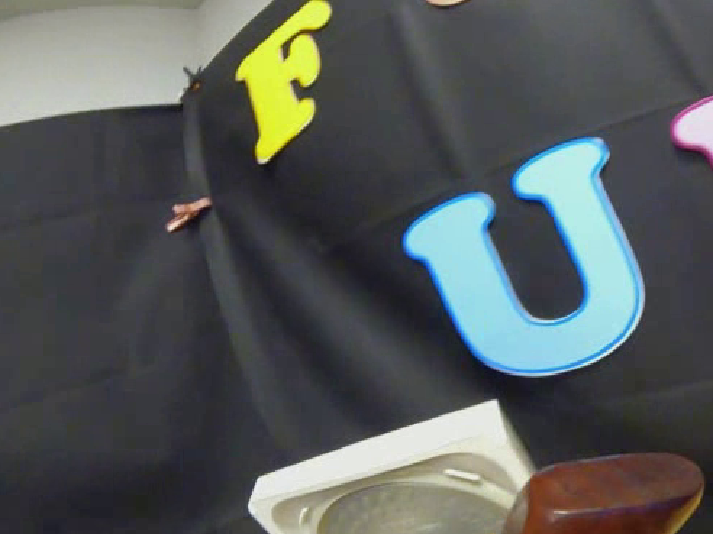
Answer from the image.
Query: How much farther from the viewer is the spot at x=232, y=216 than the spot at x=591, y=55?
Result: Estimated 456 mm.
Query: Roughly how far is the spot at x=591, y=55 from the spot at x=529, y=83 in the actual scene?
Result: It comes to 91 mm.
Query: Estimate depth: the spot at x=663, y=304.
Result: It's roughly 451 mm from the lens.
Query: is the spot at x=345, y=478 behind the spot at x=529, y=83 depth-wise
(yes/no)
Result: no
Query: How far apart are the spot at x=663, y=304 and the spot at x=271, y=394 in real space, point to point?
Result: I get 725 mm.
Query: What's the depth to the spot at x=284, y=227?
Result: Around 867 mm.
